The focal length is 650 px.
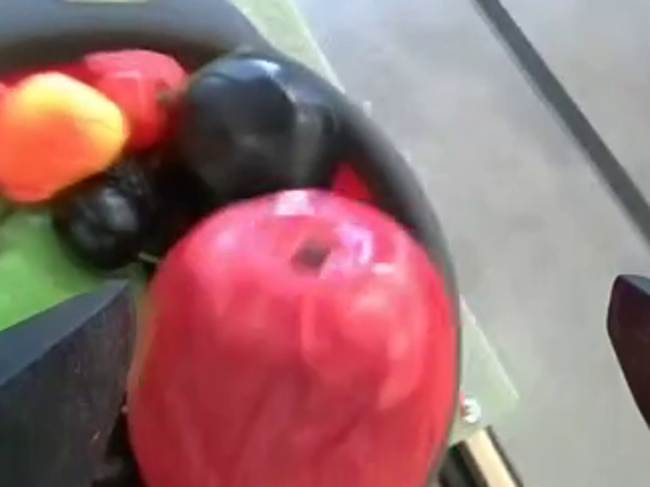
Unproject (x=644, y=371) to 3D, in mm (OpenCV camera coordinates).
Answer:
(48, 19, 98)

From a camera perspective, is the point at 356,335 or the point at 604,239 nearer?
the point at 356,335

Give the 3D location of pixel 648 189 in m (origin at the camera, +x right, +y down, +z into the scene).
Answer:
(0.834, -0.140, 1.666)

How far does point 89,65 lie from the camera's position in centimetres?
20.2

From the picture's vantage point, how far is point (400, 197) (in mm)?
209

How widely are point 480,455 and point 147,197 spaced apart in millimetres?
283

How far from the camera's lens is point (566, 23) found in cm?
188.6

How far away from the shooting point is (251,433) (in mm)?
139

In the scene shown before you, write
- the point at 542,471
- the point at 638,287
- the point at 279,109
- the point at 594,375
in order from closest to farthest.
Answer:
1. the point at 638,287
2. the point at 279,109
3. the point at 542,471
4. the point at 594,375

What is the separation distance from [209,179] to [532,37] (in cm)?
184.6

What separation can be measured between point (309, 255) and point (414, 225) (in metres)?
0.07

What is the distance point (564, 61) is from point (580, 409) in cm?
97.8

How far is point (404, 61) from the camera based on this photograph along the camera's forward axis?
1683 mm

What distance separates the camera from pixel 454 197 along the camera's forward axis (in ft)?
5.02

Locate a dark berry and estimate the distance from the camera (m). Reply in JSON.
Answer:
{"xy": [251, 127], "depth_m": 0.188}

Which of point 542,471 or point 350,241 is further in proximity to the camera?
point 542,471

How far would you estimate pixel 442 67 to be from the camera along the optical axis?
5.583ft

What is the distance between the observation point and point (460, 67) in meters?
1.71

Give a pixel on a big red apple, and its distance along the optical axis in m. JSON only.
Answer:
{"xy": [289, 369], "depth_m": 0.137}
